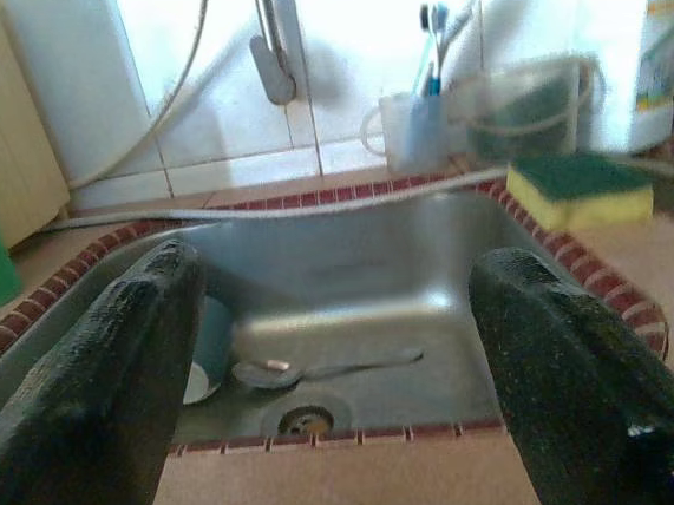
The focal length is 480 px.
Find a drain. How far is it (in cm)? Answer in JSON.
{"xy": [305, 420], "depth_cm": 44.3}
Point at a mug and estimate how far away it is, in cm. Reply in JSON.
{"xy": [208, 371], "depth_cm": 45.3}
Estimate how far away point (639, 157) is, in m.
0.46
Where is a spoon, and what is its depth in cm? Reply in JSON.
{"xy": [270, 375], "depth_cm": 49.2}
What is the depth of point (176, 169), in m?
0.58
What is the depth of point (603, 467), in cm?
6.1
